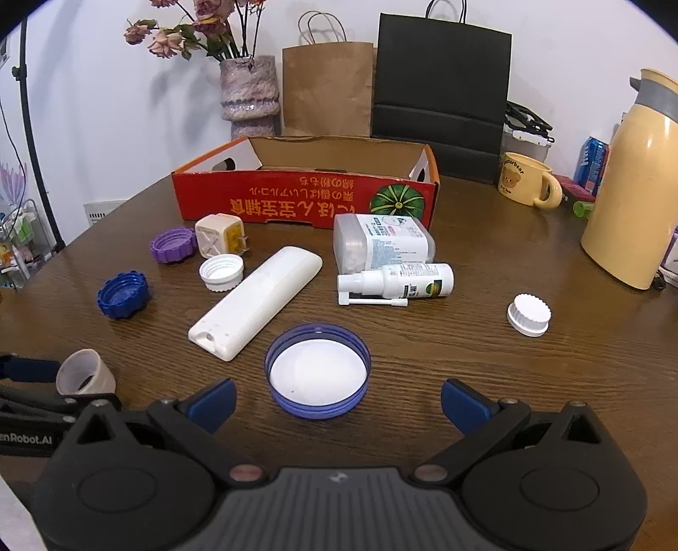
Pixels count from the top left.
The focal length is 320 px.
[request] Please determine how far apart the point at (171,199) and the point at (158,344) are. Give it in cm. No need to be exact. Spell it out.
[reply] thirty-four centimetres
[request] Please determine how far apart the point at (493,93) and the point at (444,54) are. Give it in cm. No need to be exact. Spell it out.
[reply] twelve centimetres
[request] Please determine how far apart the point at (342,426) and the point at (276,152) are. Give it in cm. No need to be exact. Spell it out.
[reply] fifty-one centimetres
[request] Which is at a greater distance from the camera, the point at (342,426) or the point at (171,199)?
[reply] the point at (171,199)
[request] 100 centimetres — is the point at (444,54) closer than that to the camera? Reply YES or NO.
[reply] YES
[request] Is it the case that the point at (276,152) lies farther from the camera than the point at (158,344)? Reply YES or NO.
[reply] YES
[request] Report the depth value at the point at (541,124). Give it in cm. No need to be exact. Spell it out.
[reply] forty-five centimetres
